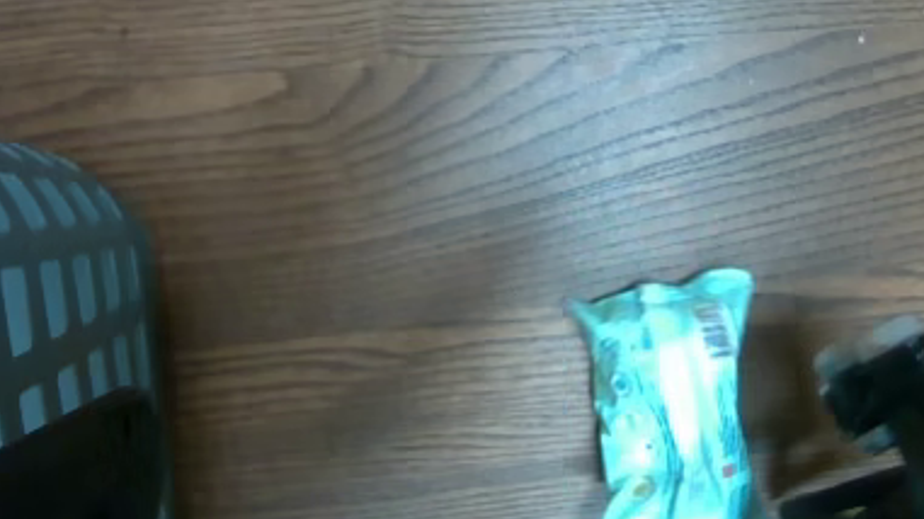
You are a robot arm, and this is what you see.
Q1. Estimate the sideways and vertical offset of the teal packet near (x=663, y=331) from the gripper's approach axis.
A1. To center the teal packet near (x=663, y=331) on the tool axis, the gripper moves 1.7 inches to the right and 6.1 inches down.

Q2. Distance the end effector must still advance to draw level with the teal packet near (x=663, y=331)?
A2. Roughly 8.4 inches ahead of the tips.

